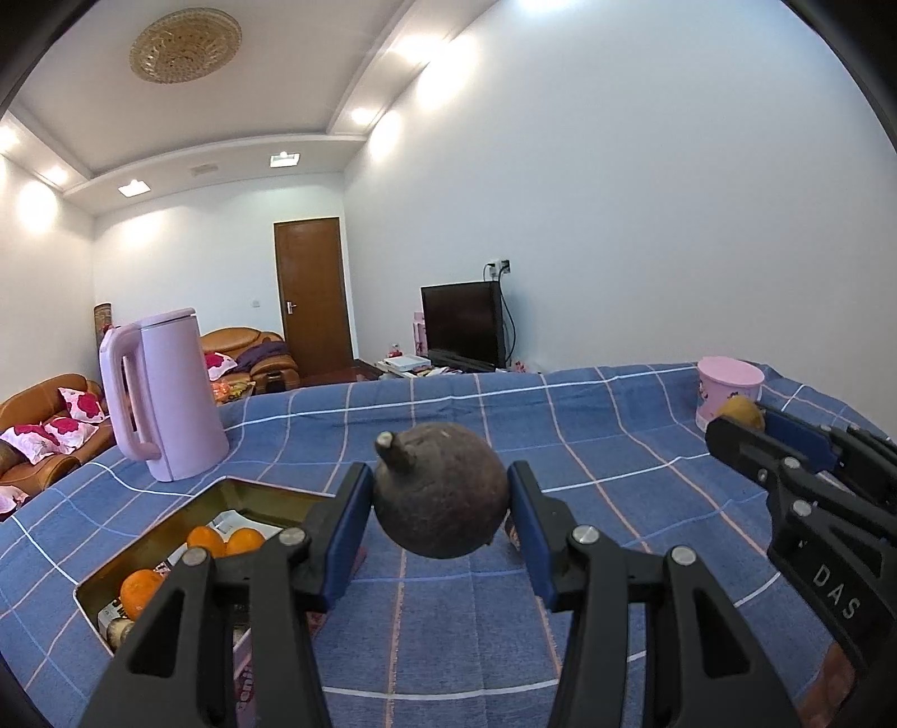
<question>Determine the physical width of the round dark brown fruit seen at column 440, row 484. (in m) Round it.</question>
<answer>Around 0.04 m.</answer>
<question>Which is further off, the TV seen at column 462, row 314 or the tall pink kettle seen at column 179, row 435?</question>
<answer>The TV.</answer>
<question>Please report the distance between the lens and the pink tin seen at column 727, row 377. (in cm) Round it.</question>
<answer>Around 31 cm.</answer>
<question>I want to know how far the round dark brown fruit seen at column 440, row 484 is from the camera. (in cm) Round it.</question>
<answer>Around 10 cm.</answer>
